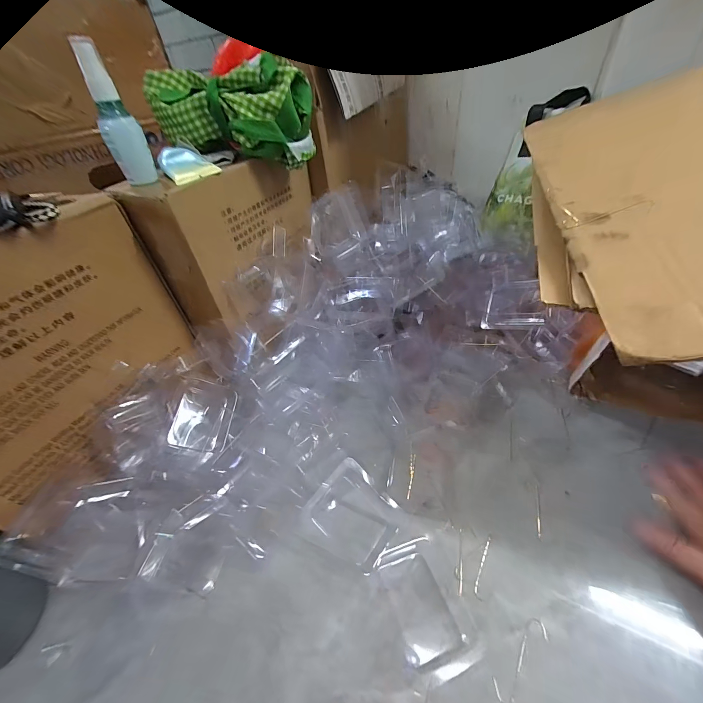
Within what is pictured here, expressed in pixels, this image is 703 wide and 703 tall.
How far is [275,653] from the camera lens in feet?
0.839

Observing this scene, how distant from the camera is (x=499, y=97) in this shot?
0.627 metres

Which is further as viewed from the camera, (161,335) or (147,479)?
(161,335)

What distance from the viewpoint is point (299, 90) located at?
1.265 ft

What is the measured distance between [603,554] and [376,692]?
22.6 centimetres

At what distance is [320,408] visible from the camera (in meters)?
0.410

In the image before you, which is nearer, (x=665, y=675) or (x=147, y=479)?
(x=665, y=675)

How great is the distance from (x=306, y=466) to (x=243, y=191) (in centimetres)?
36.0

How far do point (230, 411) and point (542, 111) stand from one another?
27.46 inches

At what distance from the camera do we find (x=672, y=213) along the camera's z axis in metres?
0.239

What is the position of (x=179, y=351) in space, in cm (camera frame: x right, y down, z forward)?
(-25.2, 0.0, 45.5)

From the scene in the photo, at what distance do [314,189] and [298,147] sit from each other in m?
0.147

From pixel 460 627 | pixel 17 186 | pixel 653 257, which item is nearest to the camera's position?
pixel 653 257

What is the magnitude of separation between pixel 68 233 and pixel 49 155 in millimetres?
250

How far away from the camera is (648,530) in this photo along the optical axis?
0.921 ft

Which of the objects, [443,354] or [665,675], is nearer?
[665,675]

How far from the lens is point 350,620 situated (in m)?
0.267

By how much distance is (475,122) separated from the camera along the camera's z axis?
66.8 centimetres

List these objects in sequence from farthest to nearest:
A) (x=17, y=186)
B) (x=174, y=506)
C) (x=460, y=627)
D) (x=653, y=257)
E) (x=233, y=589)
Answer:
1. (x=17, y=186)
2. (x=174, y=506)
3. (x=233, y=589)
4. (x=460, y=627)
5. (x=653, y=257)

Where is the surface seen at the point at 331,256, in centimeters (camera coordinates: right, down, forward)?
(-3.0, -14.6, 47.9)

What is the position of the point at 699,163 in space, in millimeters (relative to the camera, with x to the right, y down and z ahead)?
(286, -155, 256)

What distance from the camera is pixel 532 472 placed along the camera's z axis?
1.136 feet

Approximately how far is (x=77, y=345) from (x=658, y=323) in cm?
51.3
